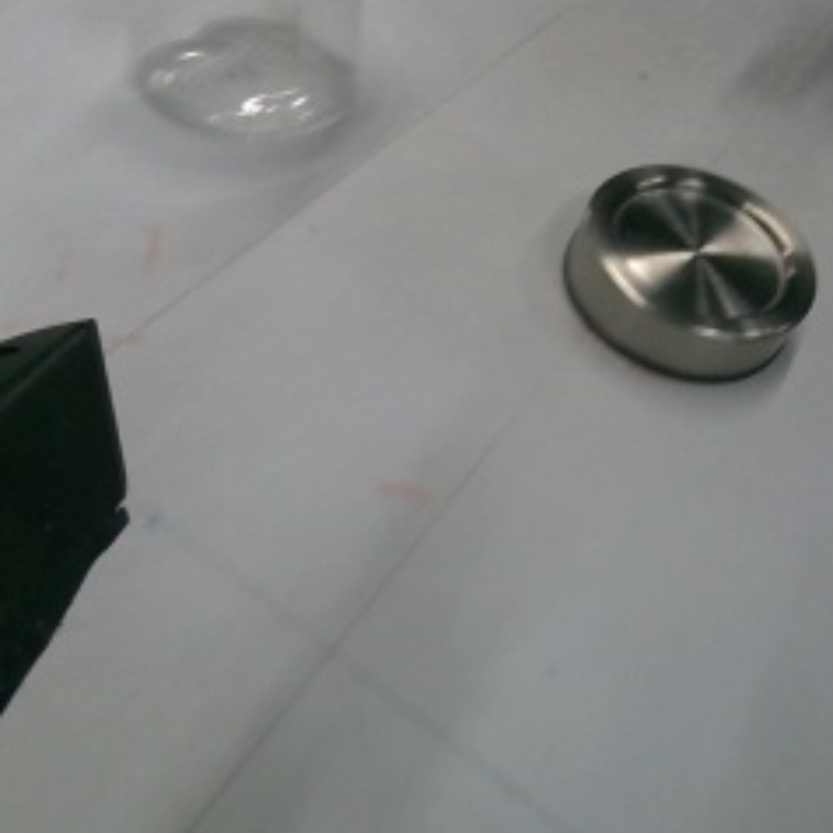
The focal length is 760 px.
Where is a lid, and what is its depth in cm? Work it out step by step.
Location: (691, 267)
Edges: (582, 219), (795, 326)
Span in pixels = √((795 − 582)² + (326 − 219)²) = 238 px
True span ≈ 6.7 cm
Depth = focal length × true span ÷ span in pixels = 760 × 6.7 ÷ 238 = 21.4 cm
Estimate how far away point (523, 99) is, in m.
0.283
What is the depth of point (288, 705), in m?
0.147
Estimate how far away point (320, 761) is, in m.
0.143
